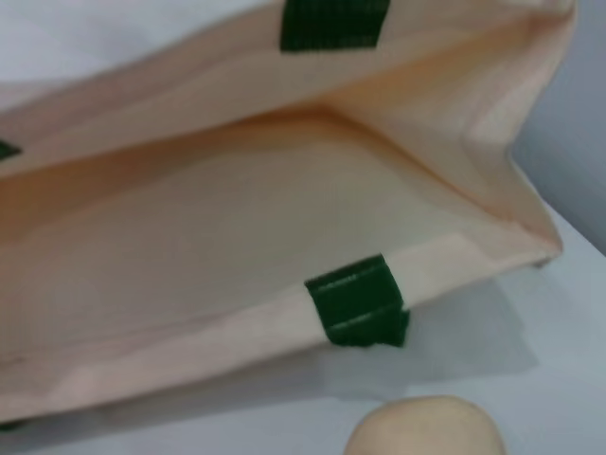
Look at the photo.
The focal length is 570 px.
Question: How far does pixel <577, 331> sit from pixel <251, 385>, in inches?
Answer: 6.3 inches

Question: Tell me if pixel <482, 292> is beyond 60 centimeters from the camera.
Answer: Nope

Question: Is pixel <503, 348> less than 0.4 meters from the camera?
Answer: Yep

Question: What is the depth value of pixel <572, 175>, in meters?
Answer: 0.371 meters

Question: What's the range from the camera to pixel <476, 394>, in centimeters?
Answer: 25.7 centimeters

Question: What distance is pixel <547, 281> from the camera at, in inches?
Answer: 12.0 inches

